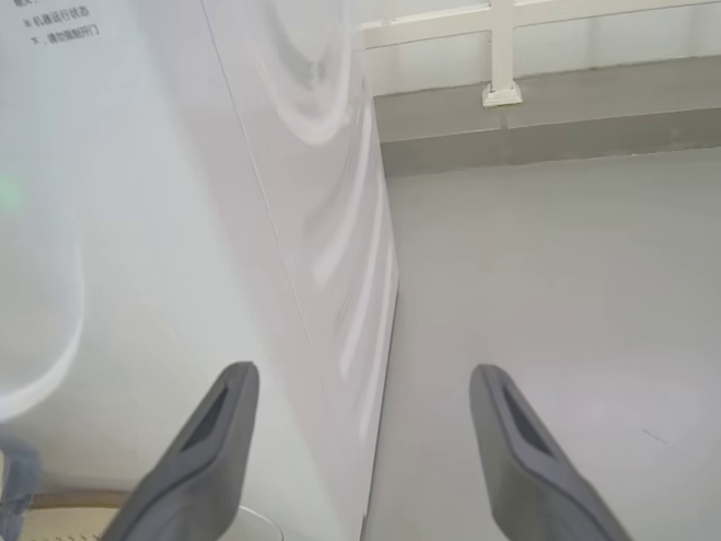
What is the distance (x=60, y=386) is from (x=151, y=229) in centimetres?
16.2

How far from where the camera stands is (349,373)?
0.48 meters

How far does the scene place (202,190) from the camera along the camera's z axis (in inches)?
9.73

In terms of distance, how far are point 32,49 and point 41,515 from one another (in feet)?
1.30

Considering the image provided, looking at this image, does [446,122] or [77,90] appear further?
[446,122]

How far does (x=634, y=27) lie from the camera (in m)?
1.16

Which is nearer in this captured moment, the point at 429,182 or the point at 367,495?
the point at 367,495

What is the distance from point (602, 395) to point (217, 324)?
1.581 ft

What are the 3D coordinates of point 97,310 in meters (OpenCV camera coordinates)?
(-0.150, 0.023, 0.299)

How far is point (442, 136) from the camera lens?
1079 mm

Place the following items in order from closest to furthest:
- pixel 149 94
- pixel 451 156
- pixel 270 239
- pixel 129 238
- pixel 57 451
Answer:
pixel 149 94, pixel 129 238, pixel 270 239, pixel 57 451, pixel 451 156

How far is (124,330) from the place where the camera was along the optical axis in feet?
1.00

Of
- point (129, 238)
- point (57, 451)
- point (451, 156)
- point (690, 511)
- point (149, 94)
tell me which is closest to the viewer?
point (149, 94)

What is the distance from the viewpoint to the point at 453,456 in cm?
56.7

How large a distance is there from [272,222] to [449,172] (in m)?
0.84

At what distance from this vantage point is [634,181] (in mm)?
964

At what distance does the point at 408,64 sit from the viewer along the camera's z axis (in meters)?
1.22

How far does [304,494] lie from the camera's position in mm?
393

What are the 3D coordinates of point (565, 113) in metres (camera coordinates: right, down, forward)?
(0.384, -0.294, 1.056)

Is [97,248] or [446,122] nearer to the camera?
[97,248]

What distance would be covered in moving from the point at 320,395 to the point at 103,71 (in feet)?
0.82

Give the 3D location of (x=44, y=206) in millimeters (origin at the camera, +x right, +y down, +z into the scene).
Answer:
(-169, -34, 284)

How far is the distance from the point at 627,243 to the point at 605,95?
1.343 feet
